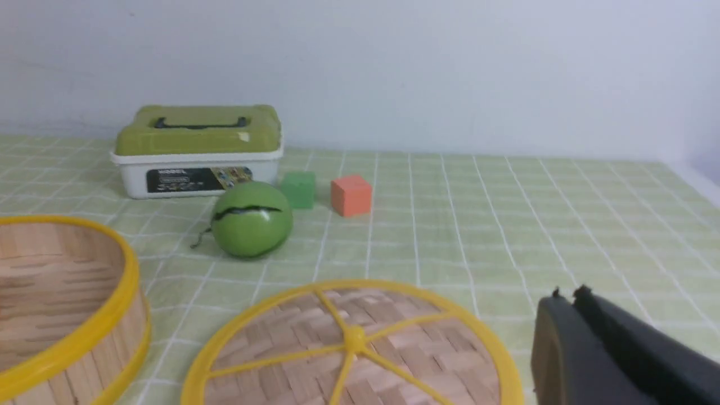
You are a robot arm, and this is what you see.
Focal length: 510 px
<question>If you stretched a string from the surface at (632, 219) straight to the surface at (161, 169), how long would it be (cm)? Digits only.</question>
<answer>52.7</answer>
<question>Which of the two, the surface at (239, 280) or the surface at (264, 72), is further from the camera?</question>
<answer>surface at (264, 72)</answer>
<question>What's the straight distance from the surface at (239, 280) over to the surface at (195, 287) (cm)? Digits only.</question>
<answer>3.8</answer>
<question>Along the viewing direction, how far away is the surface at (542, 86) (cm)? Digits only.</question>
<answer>68.2</answer>
